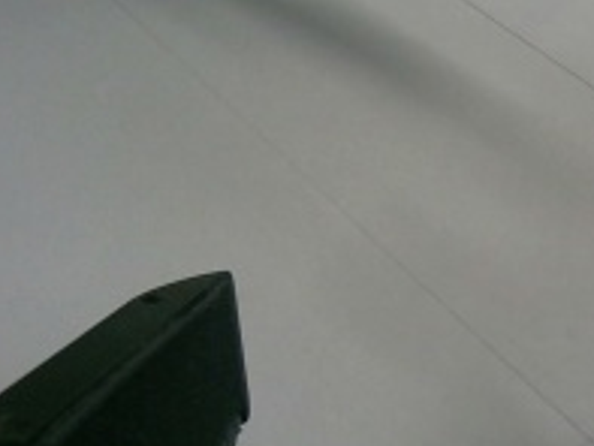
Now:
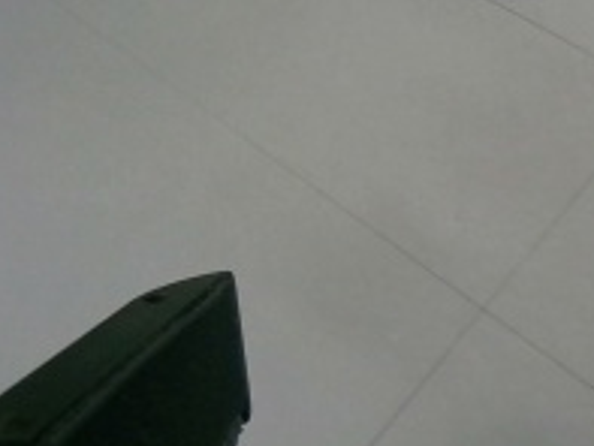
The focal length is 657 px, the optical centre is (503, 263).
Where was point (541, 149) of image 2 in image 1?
out of view
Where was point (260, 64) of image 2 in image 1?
[370, 141]
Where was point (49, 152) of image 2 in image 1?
[155, 211]
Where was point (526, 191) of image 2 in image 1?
out of view
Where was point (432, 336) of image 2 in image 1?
out of view
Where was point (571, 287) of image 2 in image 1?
out of view
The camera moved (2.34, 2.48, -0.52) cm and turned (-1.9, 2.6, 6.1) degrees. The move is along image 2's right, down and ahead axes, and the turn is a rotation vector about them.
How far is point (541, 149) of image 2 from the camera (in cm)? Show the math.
Match in image 1: out of view, so can't triangulate
Depth by eye ≈ 20.3 cm
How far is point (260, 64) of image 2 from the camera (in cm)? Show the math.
Match in image 1: (370, 141)
Lens distortion: small
Corrected for the turn = (370, 141) rotated by (1.9, -2.6, -6.1) degrees = (324, 134)
Parallax in y = 134 - 64 = 70 px
Pixels from centre = 134 - 263 = -129 px
Depth = (focal length * move down - pixels from centre * move ahead) / parallax = (657 * 2.48 - (-129) * (-0.52)) / 70 = (1629.36 - 67.08) / 70 = 1562.28 / 70 = 22.3 cm
